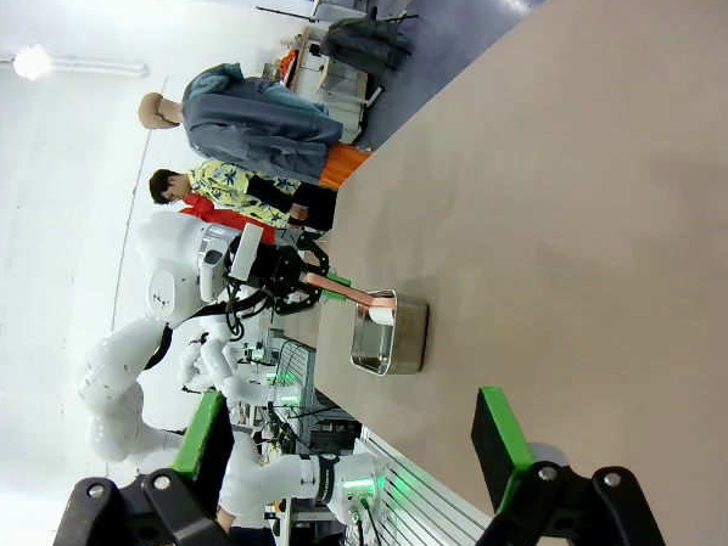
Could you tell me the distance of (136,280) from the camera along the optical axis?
4.041 m

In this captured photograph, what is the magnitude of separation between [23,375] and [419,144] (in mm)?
4763

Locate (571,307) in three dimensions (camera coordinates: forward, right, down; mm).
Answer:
(367, 186, 30)

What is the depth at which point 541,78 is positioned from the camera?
448 millimetres

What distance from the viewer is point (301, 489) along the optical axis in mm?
977

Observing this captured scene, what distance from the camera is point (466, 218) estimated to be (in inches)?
22.54

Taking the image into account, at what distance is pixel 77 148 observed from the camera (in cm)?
383.1

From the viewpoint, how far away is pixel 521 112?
1.575ft

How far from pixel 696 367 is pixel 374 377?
60.2cm

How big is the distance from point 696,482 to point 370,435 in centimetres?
97.2

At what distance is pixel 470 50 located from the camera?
2186 mm

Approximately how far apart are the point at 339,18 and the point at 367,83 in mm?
709

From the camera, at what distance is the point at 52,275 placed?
3.732 m

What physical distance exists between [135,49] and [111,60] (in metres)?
0.348

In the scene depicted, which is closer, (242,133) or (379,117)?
(242,133)

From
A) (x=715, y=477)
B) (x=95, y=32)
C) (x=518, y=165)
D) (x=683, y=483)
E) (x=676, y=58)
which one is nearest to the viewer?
(x=715, y=477)

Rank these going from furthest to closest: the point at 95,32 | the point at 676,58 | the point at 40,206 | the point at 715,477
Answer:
the point at 40,206 → the point at 95,32 → the point at 676,58 → the point at 715,477

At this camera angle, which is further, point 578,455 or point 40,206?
point 40,206

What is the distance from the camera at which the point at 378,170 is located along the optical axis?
3.161 feet

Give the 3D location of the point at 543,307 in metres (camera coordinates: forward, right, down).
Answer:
(0.404, 0.174, 0.032)

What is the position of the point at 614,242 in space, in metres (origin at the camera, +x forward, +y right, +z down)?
(0.329, 0.209, -0.027)

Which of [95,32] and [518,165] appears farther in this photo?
[95,32]

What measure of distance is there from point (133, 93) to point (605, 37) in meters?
4.888
